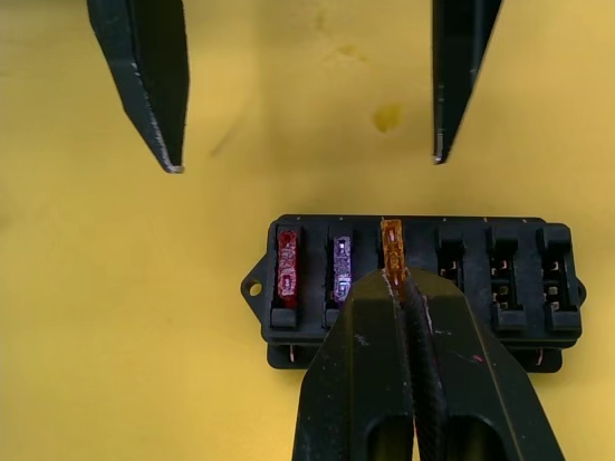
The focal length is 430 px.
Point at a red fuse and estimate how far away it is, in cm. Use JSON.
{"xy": [286, 284], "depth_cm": 11.8}
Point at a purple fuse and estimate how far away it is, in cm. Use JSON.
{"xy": [340, 245], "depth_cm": 12.2}
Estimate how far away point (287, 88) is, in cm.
16.8
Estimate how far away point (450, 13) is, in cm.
9.8
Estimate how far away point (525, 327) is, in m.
0.12
